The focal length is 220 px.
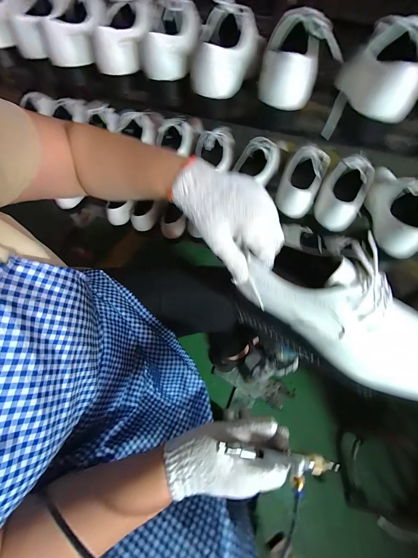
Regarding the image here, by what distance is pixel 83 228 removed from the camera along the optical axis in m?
1.089

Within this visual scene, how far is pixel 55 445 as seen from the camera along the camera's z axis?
0.232m

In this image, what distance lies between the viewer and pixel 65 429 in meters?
0.245

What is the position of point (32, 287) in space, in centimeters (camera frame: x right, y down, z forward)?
(-16.5, 0.7, 21.2)

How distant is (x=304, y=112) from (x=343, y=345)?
1.285 ft

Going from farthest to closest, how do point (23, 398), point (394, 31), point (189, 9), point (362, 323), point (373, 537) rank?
point (373, 537)
point (189, 9)
point (394, 31)
point (362, 323)
point (23, 398)

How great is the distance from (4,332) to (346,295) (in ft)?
0.995

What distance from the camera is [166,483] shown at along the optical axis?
0.250m

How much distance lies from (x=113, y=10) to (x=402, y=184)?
2.289 ft

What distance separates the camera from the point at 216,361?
870mm

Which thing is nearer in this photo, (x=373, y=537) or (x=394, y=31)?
(x=394, y=31)

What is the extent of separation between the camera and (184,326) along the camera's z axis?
1.692ft

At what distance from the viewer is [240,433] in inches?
9.93

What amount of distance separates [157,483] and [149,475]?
1.2 cm

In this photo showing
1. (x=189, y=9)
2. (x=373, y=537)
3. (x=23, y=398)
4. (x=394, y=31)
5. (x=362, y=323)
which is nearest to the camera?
(x=23, y=398)

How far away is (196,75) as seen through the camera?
1.131ft

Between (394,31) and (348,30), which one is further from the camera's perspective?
(348,30)

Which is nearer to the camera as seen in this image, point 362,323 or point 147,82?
point 362,323

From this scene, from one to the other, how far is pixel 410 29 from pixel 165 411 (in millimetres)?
772

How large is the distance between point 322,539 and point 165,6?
1.352 metres

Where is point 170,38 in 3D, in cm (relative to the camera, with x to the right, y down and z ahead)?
(-6.5, -41.1, 36.0)

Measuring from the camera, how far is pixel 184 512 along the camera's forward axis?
1.172 feet

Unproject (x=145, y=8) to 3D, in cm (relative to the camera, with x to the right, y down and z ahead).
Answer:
(-11.9, -51.1, 39.5)
